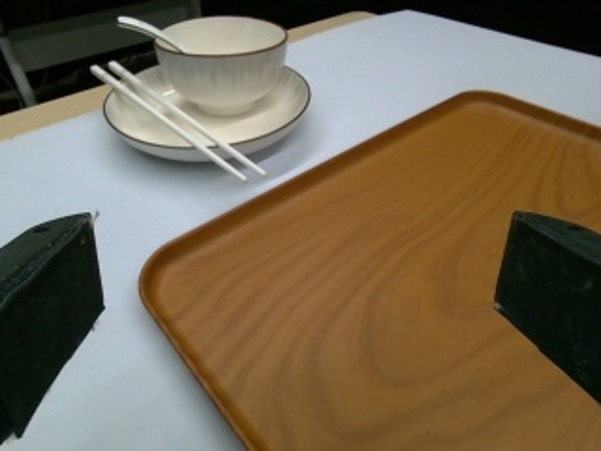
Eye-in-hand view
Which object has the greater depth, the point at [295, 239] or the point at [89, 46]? point at [89, 46]
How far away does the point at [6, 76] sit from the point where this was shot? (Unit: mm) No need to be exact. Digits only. 1461
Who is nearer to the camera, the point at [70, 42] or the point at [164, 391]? point at [164, 391]
